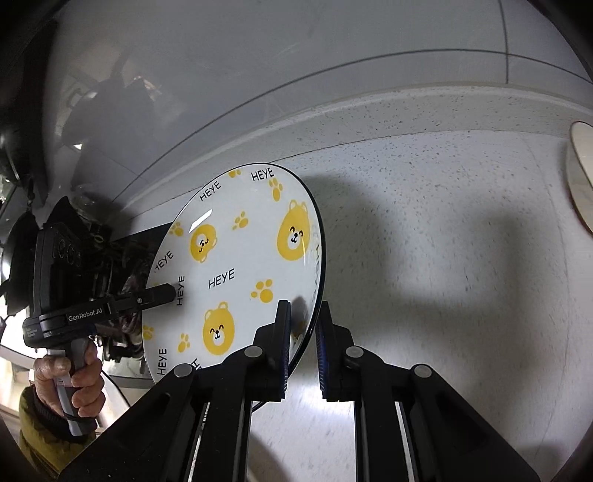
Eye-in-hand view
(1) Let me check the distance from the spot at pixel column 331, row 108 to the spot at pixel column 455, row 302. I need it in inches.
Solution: 9.3 in
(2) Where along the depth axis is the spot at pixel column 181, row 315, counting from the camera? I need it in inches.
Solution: 7.4 in
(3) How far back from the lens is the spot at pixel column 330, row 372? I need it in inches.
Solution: 2.8 in
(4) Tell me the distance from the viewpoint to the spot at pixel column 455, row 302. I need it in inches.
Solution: 5.3 in
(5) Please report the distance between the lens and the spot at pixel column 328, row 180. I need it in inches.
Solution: 9.3 in
